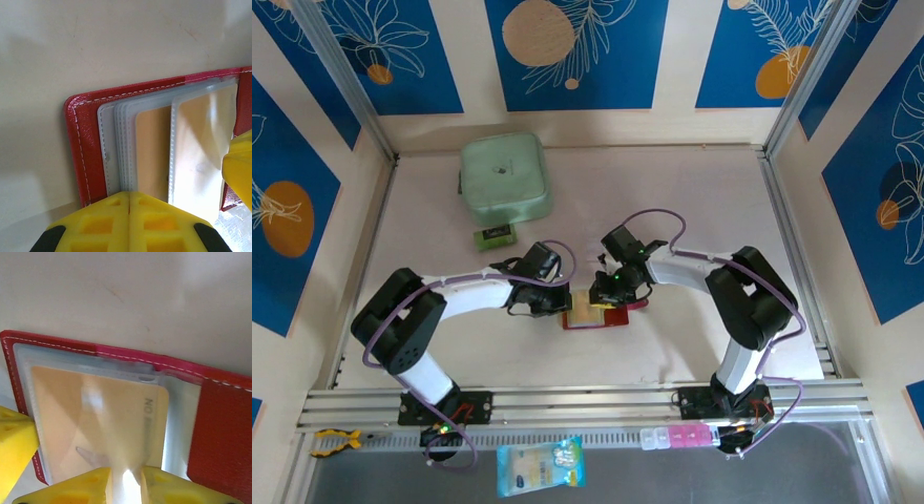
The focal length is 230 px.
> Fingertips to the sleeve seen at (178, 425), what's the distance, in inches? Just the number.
1.2
